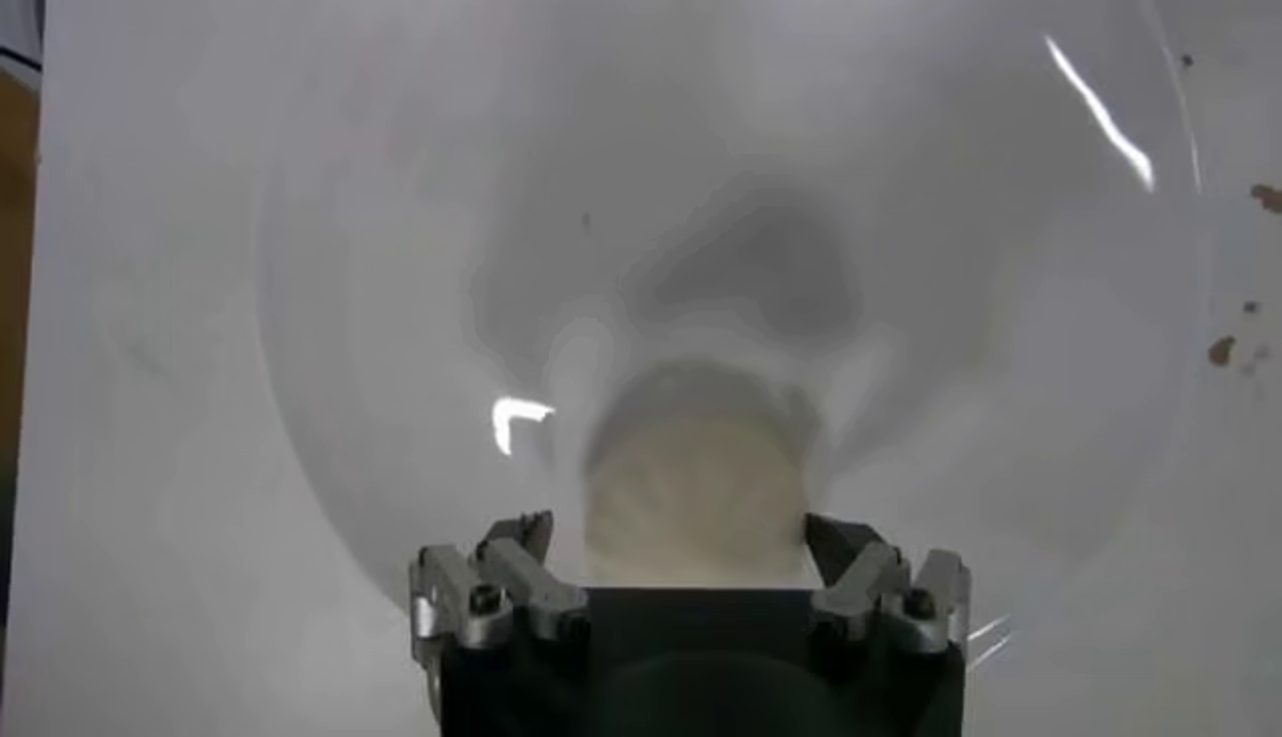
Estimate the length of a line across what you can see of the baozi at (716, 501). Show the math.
Physical size ~ 8.3 cm
Endpoints: (587, 501), (806, 501)
Apparent size = 806 - 587 = 219 px
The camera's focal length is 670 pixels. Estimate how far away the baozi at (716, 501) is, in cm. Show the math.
Depth = focal length * physical size / apparent size = 670 * 8.3 / 219 = 25.4 cm
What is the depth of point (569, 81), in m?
0.23
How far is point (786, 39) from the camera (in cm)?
22.6
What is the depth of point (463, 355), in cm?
24.3
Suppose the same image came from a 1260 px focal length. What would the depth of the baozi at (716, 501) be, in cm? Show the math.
Depth = focal length * physical size / apparent size = 1260 * 8.3 / 219 = 47.8 cm
